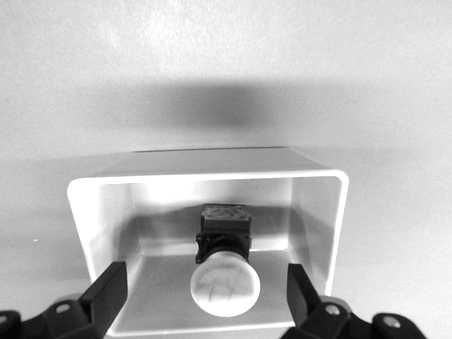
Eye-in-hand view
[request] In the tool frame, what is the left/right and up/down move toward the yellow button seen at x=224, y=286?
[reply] right 0.9 cm, down 0.1 cm
